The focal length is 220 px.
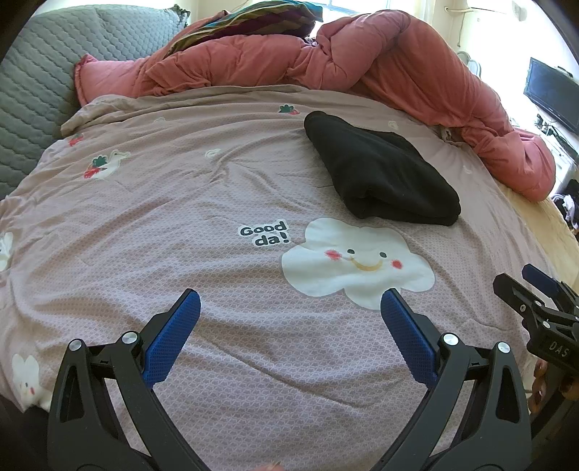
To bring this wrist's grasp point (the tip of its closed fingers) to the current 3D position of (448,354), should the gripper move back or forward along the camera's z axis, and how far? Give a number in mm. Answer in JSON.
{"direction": "back", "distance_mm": 78}

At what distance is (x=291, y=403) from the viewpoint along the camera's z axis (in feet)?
0.364

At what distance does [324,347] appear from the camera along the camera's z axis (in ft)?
0.465

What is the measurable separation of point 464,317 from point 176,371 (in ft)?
0.828

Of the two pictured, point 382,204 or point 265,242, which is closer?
point 265,242

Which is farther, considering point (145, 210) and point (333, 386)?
point (145, 210)

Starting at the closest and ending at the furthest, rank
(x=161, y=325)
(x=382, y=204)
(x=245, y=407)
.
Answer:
1. (x=161, y=325)
2. (x=245, y=407)
3. (x=382, y=204)

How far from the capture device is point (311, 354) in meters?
0.137

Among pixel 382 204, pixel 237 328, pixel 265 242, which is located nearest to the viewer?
pixel 237 328

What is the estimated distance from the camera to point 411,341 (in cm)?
7.2

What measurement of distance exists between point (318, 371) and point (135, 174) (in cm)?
34.7

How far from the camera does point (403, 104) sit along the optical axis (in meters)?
0.552

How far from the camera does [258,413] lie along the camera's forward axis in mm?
104

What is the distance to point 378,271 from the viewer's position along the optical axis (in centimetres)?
19.2

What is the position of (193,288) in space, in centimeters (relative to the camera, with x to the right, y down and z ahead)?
(-7.6, 4.6, 16.2)

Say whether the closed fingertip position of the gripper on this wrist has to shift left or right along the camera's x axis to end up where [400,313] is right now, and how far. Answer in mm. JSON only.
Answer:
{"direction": "right", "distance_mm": 49}

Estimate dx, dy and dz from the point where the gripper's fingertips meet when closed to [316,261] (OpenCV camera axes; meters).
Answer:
(0.024, -0.008, 0.061)

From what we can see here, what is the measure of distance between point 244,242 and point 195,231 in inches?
2.06

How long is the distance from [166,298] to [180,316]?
0.271ft

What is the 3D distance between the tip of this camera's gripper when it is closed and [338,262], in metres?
0.078

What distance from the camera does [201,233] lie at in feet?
0.676

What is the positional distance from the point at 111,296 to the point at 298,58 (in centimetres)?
67.3

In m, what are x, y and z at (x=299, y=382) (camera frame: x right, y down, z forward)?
(0.007, 0.099, 0.121)

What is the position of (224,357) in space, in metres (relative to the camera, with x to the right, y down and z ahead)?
(-0.044, 0.086, 0.129)

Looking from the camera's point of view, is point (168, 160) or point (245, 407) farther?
point (168, 160)

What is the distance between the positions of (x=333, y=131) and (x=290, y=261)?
0.680ft

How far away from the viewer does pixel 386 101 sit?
577 mm
